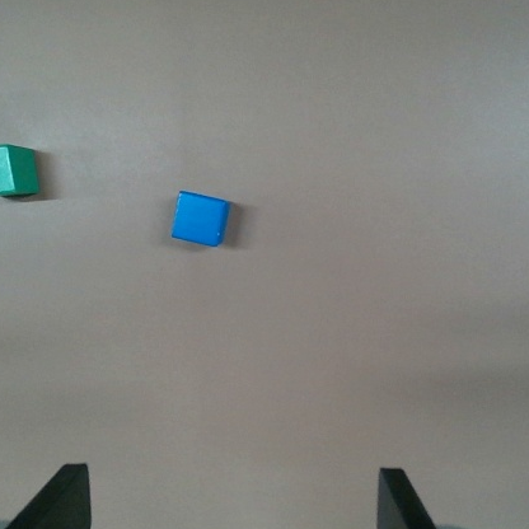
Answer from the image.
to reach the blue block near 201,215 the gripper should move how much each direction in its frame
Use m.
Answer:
Looks like 0.059 metres to the left, 0.107 metres up and 0.366 metres forward.
